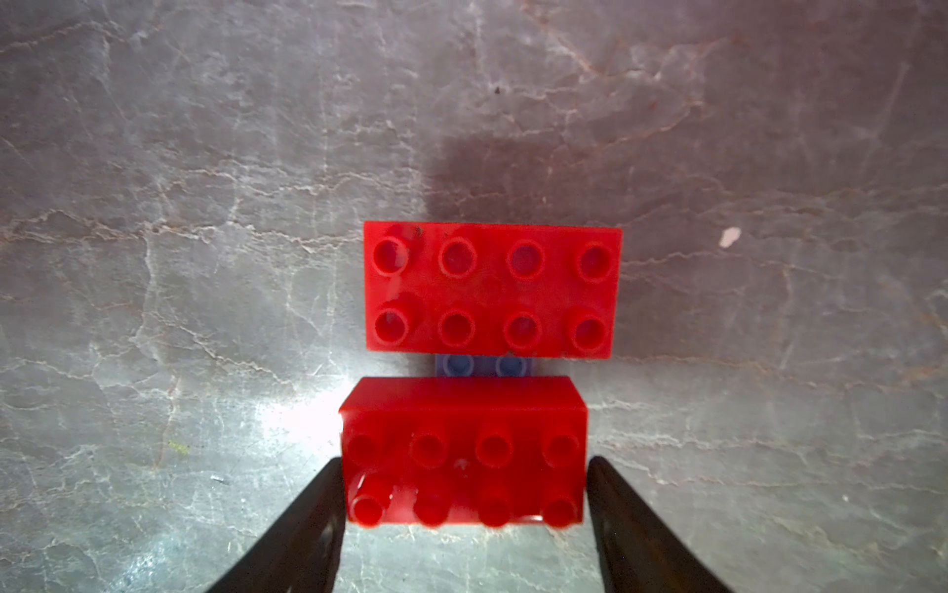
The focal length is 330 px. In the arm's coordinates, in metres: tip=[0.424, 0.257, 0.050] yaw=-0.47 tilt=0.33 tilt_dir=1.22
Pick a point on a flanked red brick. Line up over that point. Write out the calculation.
Flanked red brick: pixel (462, 411)
Where the gripper would land: (470, 479)
Error right in the image ≈ -0.002 m
Error up in the image ≈ 0.022 m
Image right, in the arm's axes = (cos(yaw), sin(yaw)) = (cos(-0.47), sin(-0.47)) = (0.892, -0.453)
Image up, in the arm's axes = (-sin(yaw), cos(yaw)) = (0.453, 0.892)
Move = error right * image right + error up * image up = -0.002 * (0.892, -0.453) + 0.022 * (0.453, 0.892) = (0.008, 0.021) m
New position = tip + move = (0.424, 0.257) + (0.008, 0.021) = (0.432, 0.278) m
Length of the move = sqrt(0.008^2 + 0.021^2) = 0.022 m
Lined up to begin with (within 0.02 m)? 0.022 >= 0.02, so no
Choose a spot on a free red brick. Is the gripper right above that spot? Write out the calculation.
Free red brick: pixel (492, 290)
Where the gripper would land: (470, 479)
Error right in the image ≈ 0.005 m
Error up in the image ≈ 0.052 m
Image right, in the arm's axes = (cos(yaw), sin(yaw)) = (cos(-0.47), sin(-0.47)) = (0.892, -0.453)
Image up, in the arm's axes = (-sin(yaw), cos(yaw)) = (0.453, 0.892)
Move = error right * image right + error up * image up = 0.005 * (0.892, -0.453) + 0.052 * (0.453, 0.892) = (0.028, 0.044) m
New position = tip + move = (0.424, 0.257) + (0.028, 0.044) = (0.452, 0.301) m
Length of the move = sqrt(0.028^2 + 0.044^2) = 0.052 m
Lined up (within 0.02 m)? 0.052 >= 0.02, so no
